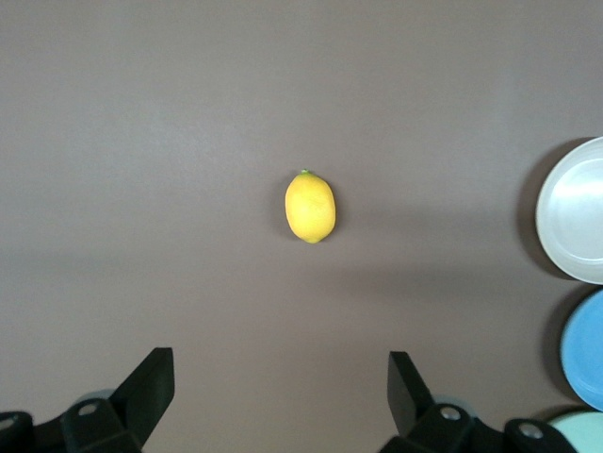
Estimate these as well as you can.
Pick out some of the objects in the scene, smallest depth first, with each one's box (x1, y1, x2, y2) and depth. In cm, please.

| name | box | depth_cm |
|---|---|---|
| yellow lemon | [285, 170, 335, 243] | 44.5 |
| white plate | [536, 137, 603, 284] | 48.8 |

